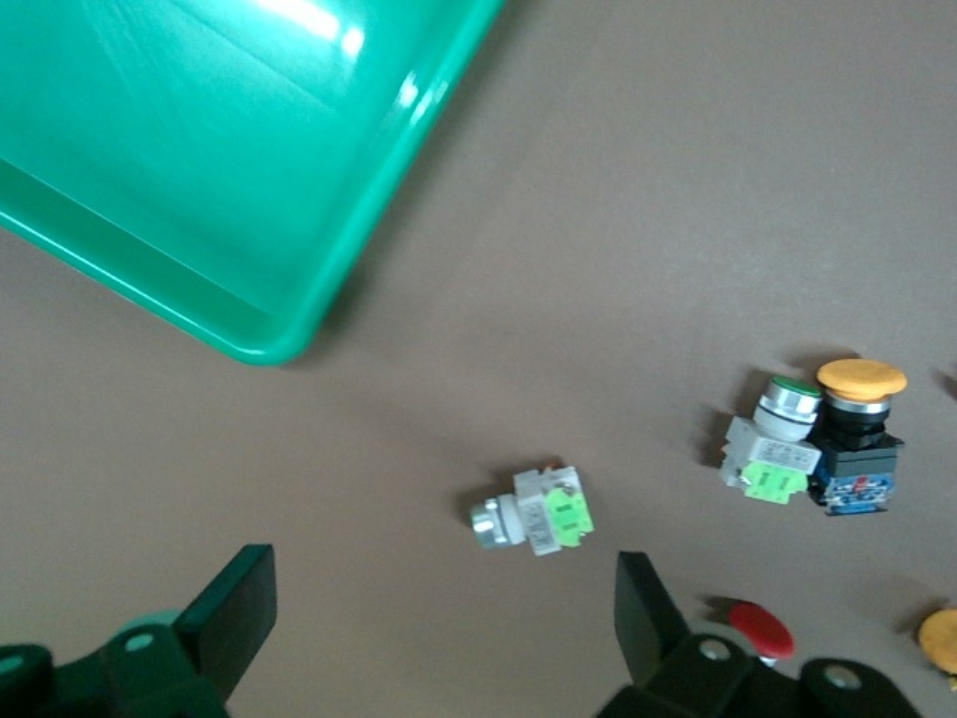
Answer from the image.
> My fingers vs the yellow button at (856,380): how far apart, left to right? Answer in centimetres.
right 19.8 centimeters
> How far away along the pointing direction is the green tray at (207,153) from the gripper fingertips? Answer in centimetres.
12.6 centimeters
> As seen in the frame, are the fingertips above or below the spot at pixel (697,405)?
below
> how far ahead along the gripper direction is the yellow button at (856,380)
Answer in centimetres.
13.0 centimeters
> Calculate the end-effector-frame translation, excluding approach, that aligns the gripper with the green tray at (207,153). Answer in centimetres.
left 12.3 centimeters, up 15.4 centimeters
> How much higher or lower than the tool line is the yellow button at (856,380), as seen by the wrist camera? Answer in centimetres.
up 4.3 centimeters
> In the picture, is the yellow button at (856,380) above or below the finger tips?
above
